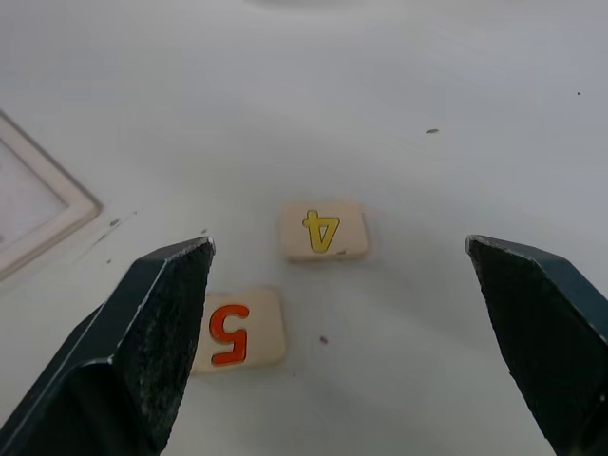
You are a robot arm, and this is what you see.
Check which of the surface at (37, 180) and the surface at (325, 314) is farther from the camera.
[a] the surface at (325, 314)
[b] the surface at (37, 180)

b

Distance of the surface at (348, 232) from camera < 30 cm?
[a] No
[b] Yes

b

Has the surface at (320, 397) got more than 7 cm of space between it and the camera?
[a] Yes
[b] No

a

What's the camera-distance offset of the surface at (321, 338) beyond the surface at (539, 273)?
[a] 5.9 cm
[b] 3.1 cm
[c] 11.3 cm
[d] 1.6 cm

a

